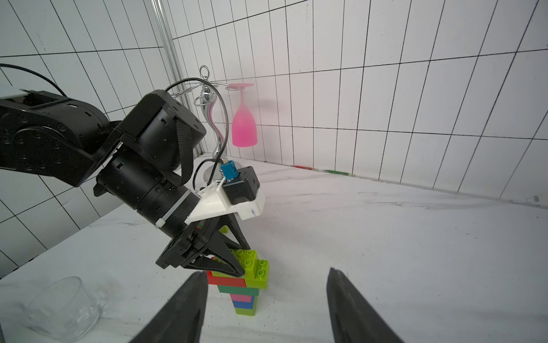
How big is the gap between the gripper tips and the square lime-green brick at (240,311) (inches)? Round it. Just the number.
Answer:
11
